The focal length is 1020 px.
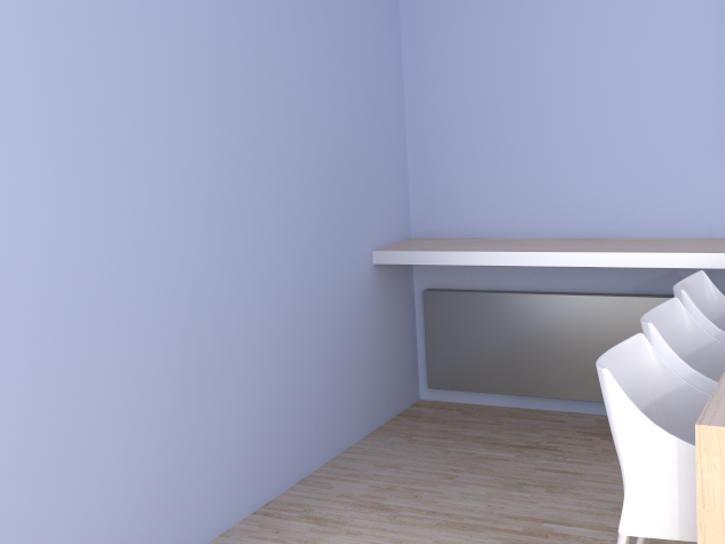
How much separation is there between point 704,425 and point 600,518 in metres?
1.42

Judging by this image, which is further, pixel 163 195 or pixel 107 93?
pixel 163 195

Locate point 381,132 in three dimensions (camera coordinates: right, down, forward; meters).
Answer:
(0.09, -0.67, 4.84)

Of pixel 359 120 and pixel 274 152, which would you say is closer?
pixel 274 152

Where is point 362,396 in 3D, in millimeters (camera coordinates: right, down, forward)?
(-2, 573, 4692)

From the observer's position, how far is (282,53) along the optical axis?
4.00 metres

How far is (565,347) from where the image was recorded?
4826 millimetres

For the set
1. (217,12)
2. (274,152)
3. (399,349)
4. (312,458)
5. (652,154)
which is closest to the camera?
(217,12)

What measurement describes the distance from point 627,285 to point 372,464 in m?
1.44

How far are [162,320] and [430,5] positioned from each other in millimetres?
2375

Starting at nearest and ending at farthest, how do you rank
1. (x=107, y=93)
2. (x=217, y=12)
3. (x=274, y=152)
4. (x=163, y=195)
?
(x=107, y=93) < (x=163, y=195) < (x=217, y=12) < (x=274, y=152)

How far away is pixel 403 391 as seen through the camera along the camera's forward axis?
201 inches

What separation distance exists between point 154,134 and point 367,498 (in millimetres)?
1642

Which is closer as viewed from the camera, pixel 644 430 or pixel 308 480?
pixel 644 430

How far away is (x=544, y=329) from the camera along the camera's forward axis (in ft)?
15.9

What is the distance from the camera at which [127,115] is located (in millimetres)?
3161

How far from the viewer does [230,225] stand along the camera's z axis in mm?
3697

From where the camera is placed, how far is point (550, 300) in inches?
190

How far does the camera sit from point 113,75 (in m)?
3.10

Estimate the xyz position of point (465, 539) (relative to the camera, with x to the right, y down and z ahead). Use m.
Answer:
(0.35, 0.92, 3.54)

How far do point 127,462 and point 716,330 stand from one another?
2.04 m

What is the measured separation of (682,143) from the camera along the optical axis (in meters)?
4.53

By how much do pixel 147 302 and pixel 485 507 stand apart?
1489 millimetres
